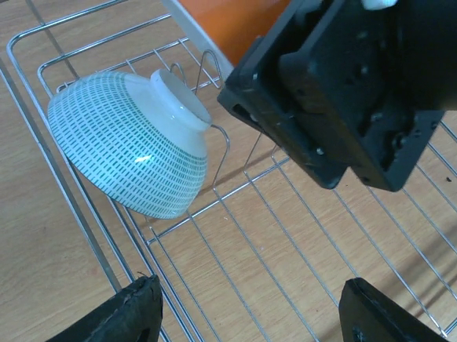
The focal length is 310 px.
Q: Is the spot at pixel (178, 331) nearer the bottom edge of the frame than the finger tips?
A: yes
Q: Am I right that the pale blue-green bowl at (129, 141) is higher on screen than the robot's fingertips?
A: yes
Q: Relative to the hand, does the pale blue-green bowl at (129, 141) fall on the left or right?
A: left
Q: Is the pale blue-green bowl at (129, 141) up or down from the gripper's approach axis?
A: up
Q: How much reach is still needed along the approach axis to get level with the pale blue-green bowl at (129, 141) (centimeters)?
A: 8.7
